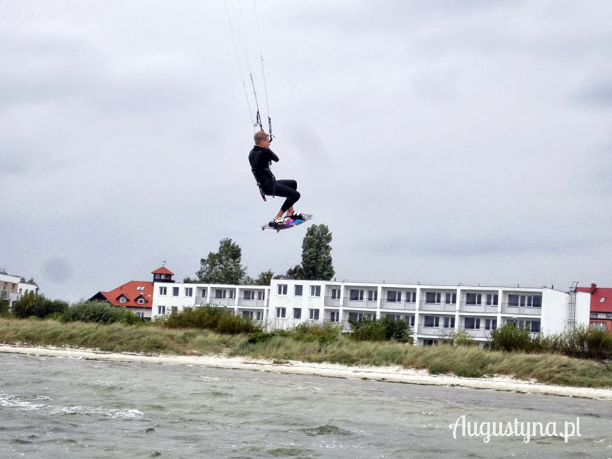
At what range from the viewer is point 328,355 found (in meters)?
35.5

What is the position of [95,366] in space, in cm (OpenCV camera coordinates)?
(-896, 582, 3319)

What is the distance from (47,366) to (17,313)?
20.2 meters

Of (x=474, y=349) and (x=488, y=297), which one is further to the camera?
(x=488, y=297)

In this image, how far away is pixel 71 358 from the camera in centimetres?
3622

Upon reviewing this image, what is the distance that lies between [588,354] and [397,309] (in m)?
38.8

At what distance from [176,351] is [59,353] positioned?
18.1ft

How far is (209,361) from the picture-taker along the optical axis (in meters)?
36.3

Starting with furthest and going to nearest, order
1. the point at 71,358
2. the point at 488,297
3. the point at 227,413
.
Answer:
the point at 488,297 → the point at 71,358 → the point at 227,413

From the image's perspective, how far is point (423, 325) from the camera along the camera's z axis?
7206 cm

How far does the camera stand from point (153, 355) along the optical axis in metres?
37.7

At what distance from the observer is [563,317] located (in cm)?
7056

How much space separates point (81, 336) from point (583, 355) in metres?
24.5

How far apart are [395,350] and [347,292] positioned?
40.9 metres

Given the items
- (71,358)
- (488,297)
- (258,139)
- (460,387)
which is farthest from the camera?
(488,297)

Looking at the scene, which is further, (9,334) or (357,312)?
(357,312)

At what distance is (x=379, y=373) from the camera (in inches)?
1298

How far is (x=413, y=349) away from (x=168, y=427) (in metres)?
17.3

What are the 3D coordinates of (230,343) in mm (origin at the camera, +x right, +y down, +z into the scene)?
(-3702, 5578, 38062)

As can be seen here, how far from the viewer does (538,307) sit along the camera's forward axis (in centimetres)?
6681

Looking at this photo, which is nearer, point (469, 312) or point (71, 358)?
point (71, 358)

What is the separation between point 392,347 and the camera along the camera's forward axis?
35844 mm

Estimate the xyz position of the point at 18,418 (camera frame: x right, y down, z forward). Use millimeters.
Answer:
(-7521, 4937, 20359)
